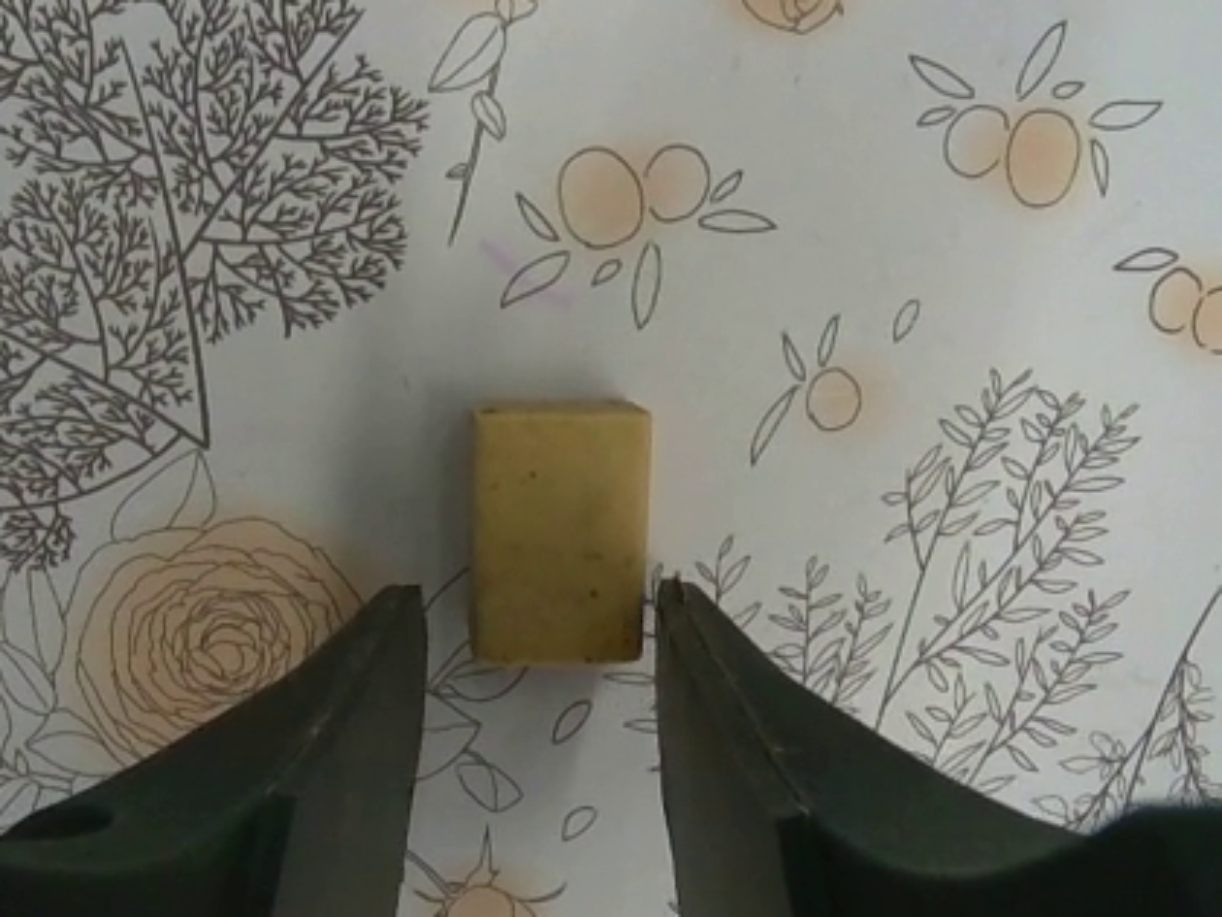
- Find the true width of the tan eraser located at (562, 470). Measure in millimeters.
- Roughly 22 millimeters.
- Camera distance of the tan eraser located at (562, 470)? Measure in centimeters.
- Maybe 14.0 centimeters.
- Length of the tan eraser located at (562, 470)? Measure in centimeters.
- Estimated 3.2 centimeters.
